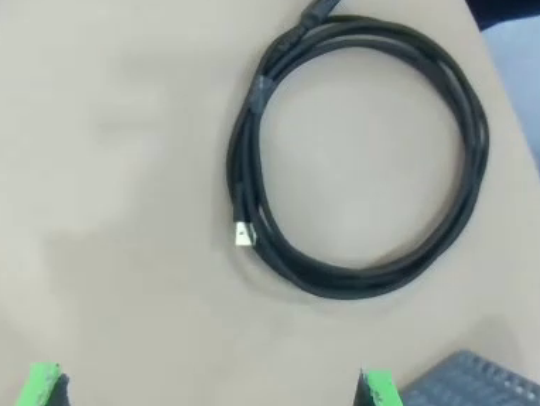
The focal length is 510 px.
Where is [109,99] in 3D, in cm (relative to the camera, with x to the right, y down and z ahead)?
(-8.6, -5.6, 26.4)

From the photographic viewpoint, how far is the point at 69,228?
266mm

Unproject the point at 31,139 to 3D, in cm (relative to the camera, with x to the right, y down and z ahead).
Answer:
(-12.8, -3.6, 25.6)

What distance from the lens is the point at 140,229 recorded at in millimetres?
275

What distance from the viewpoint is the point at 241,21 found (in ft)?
0.91

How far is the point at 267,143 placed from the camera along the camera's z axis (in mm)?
288

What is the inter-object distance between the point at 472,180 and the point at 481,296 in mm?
85

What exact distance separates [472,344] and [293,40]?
23.9 cm

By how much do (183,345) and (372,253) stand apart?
12.7 cm

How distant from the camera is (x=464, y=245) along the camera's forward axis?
326 millimetres

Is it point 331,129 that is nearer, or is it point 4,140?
point 4,140

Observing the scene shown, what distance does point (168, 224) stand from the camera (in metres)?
0.28

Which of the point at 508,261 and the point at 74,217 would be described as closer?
the point at 74,217

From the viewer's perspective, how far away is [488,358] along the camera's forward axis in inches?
13.51

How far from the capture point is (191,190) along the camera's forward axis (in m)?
0.28

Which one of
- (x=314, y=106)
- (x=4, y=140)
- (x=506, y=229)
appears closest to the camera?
(x=4, y=140)

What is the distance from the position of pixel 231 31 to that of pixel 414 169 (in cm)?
13.8

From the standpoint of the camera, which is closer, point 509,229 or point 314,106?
point 314,106

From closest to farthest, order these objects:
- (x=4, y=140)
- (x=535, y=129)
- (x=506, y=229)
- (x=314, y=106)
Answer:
(x=4, y=140)
(x=314, y=106)
(x=506, y=229)
(x=535, y=129)

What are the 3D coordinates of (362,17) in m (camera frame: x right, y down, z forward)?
(0.054, -0.109, 0.286)

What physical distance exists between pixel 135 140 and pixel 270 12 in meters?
0.11

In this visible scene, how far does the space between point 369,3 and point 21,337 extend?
0.28 metres

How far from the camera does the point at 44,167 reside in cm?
25.9
